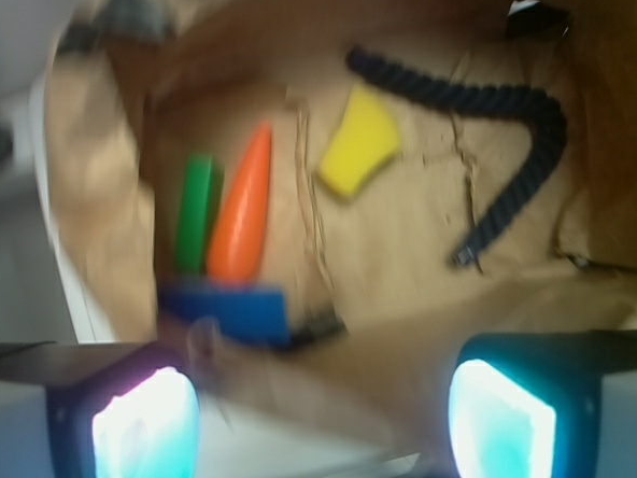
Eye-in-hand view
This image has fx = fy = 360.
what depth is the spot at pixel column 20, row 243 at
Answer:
Its depth is about 23.4 centimetres.
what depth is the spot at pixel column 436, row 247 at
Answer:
Its depth is about 23.0 centimetres.
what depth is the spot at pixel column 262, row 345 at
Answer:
Its depth is about 20.5 centimetres.
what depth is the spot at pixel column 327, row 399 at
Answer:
Its depth is about 10.2 centimetres.
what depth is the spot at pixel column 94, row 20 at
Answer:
Its depth is about 11.1 centimetres.
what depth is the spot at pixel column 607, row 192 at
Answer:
Its depth is about 19.0 centimetres.
